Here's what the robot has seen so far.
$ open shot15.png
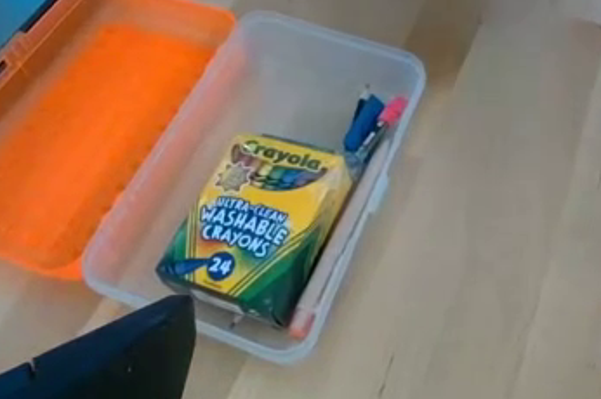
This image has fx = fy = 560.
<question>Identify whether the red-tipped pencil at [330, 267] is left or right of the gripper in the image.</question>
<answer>left</answer>
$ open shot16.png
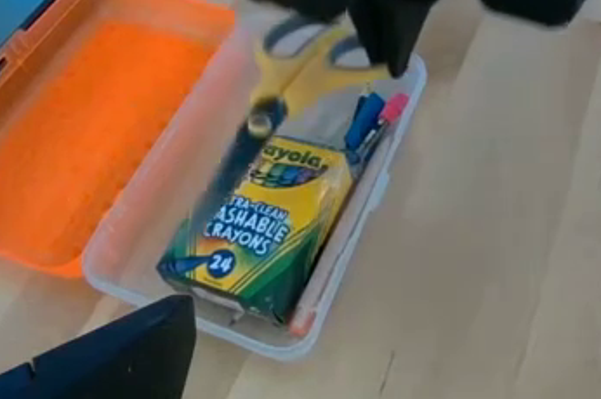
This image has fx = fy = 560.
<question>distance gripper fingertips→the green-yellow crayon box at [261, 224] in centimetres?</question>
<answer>20.3</answer>
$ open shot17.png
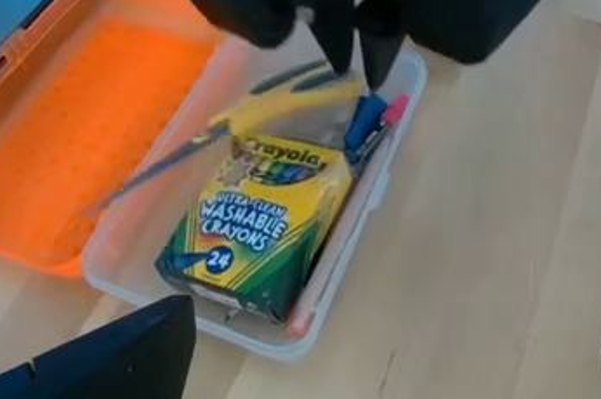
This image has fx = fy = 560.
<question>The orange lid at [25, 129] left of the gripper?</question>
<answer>yes</answer>
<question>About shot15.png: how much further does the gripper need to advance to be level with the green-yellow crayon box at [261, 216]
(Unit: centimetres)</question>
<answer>19.3</answer>
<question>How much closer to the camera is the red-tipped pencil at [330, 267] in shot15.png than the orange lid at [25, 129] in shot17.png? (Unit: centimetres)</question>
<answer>7.4</answer>
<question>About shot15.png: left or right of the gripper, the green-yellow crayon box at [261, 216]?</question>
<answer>left</answer>
